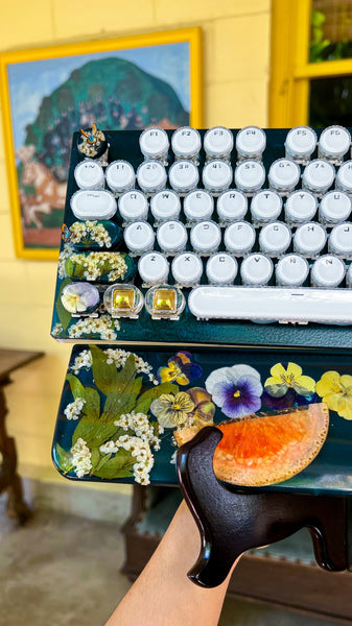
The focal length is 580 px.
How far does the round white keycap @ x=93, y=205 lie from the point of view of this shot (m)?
around 0.359 metres
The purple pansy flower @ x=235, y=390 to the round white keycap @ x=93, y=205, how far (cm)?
around 14.4 centimetres
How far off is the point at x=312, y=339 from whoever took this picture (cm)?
around 34.4 centimetres
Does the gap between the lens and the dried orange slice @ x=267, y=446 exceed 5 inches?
yes
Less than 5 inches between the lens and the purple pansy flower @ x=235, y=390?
no
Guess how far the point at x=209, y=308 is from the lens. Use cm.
around 34.2 centimetres
